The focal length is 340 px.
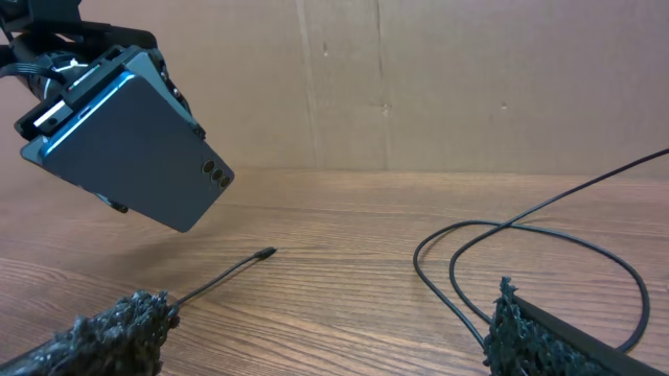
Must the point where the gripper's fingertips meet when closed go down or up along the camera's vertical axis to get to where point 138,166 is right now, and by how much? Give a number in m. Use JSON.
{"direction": "up", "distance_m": 0.049}

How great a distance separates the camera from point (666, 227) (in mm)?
397

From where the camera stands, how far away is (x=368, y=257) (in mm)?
419

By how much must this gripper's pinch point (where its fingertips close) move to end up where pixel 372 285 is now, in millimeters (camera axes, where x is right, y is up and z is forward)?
(46, -75, 279)

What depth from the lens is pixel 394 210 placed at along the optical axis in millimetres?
516

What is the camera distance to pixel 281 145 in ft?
2.357

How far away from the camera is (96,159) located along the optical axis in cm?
20.8

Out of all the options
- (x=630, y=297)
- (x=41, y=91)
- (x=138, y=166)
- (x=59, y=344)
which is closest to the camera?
(x=59, y=344)

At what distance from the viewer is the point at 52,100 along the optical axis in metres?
0.257

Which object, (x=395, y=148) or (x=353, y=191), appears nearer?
(x=353, y=191)

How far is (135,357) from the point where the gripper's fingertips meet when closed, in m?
0.050

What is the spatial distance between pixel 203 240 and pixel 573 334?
50.4cm

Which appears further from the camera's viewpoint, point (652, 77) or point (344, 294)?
point (652, 77)

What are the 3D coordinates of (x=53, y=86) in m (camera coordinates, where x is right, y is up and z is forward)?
(-0.226, 0.082, 0.274)

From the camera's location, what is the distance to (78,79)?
0.262 m

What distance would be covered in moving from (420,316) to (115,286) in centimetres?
37.8

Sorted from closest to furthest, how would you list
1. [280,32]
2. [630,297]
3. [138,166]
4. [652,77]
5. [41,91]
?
[138,166] < [41,91] < [630,297] < [652,77] < [280,32]

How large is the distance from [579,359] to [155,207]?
0.283m

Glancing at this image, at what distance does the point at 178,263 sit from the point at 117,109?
1.012 ft

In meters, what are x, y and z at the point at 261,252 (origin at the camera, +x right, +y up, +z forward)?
(-0.092, -0.087, 0.449)

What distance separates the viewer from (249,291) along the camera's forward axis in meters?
0.389

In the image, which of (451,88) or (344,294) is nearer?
(344,294)

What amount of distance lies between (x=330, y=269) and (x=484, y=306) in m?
0.170

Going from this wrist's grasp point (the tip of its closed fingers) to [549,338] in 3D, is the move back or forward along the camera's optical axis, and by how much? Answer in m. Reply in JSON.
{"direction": "back", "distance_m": 0.023}

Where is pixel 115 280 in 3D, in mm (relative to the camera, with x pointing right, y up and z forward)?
(-284, -124, 443)

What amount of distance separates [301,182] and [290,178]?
36 mm

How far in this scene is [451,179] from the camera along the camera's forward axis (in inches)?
22.97
